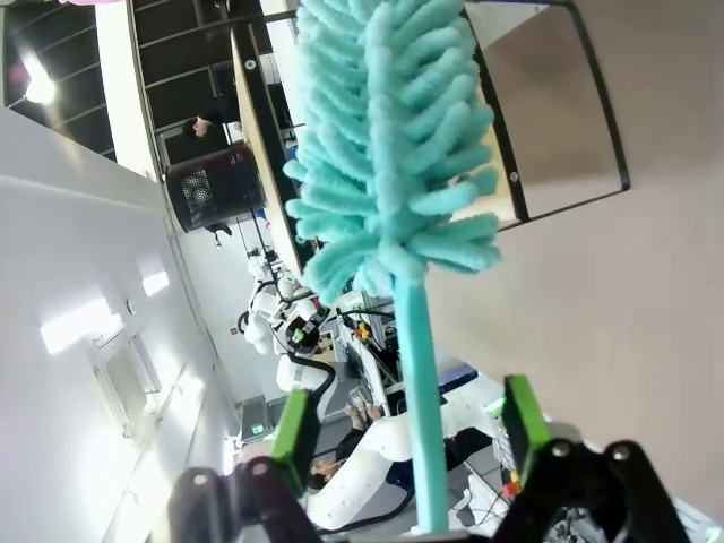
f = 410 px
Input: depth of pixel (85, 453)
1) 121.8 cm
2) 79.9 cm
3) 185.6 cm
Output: 3
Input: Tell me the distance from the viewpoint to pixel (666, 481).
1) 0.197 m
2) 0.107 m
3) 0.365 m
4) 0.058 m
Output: 3
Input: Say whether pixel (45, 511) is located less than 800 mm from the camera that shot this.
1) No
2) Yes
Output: 1
